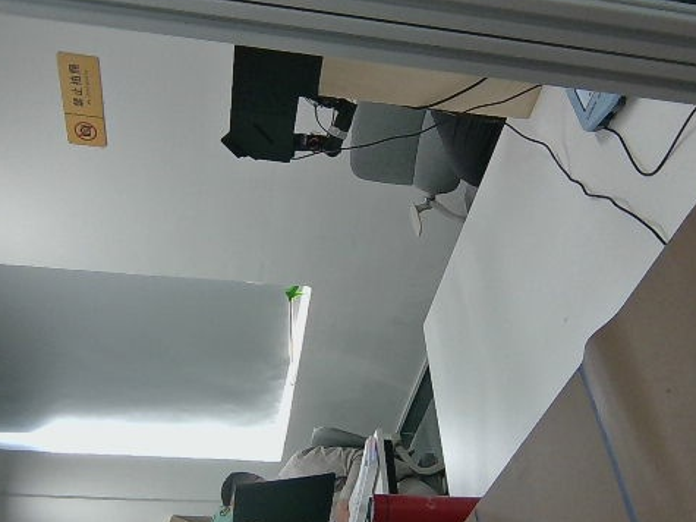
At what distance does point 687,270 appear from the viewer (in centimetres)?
62.8

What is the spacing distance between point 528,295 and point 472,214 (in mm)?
362

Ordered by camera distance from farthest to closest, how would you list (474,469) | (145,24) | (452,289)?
(452,289) > (474,469) > (145,24)

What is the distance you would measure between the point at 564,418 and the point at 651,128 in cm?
39.1

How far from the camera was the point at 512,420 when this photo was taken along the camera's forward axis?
122.7 centimetres

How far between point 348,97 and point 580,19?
0.79 metres

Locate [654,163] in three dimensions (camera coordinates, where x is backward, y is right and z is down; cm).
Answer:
(-87.4, 39.0, -12.4)

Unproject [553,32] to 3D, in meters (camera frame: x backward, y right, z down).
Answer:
(-0.464, 0.138, -0.153)

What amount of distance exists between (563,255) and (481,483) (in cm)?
51.9

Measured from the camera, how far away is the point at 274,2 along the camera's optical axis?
0.44 m

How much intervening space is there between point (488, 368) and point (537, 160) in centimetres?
42.1

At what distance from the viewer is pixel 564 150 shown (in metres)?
1.12

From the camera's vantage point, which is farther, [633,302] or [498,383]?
[498,383]

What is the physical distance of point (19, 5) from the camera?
427mm

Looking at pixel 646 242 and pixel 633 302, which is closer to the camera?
pixel 633 302

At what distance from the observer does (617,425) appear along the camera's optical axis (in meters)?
0.72

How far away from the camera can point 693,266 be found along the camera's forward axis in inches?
24.47

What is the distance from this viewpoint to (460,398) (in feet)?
4.90

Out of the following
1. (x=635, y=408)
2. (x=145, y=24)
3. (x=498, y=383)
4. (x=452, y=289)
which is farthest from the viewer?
(x=452, y=289)

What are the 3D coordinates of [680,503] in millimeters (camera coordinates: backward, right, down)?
(-607, 300, 219)

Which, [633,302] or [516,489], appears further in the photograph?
[516,489]

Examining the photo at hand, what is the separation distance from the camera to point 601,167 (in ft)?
3.29

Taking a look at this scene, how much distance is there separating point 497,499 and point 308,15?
797 millimetres
